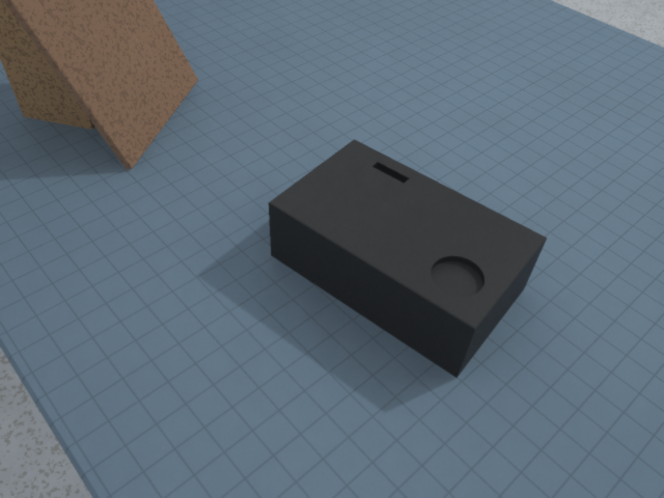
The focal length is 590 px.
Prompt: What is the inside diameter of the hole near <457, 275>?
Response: 0.02 m

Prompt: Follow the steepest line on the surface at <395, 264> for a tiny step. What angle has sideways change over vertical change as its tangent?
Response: 90 deg

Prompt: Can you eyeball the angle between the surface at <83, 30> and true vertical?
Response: 24 deg

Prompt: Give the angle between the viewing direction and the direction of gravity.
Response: 43 deg

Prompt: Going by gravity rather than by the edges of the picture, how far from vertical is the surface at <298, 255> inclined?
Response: 0 deg

